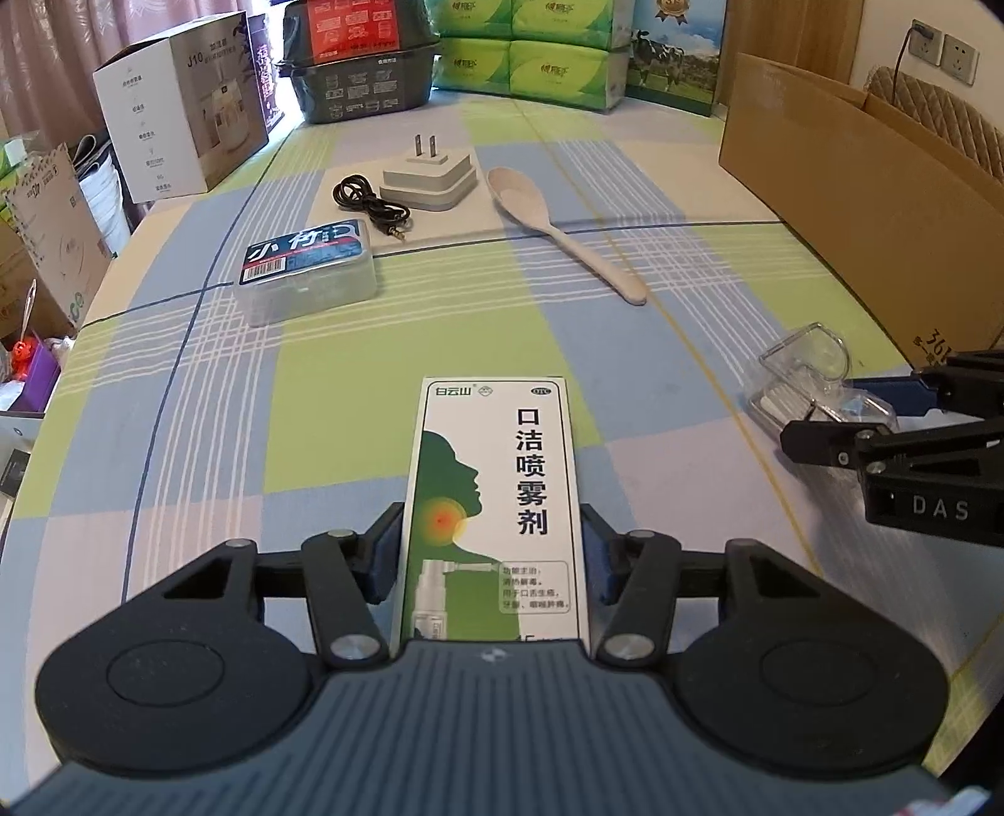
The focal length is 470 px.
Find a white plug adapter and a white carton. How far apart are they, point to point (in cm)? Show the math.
White plug adapter: pixel (430, 179), depth ≈ 31.3 cm
White carton: pixel (493, 562), depth ≈ 12.8 cm
Difference across the image ≈ 21.1 cm
Depth difference = 31.3 - 12.8 = 18.5 cm
Total distance = √(difference across the image² + depth difference²) = √(21.1² + 18.5²) = 28.1 cm
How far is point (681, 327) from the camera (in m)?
0.24
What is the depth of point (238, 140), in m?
0.41
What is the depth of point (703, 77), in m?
0.48
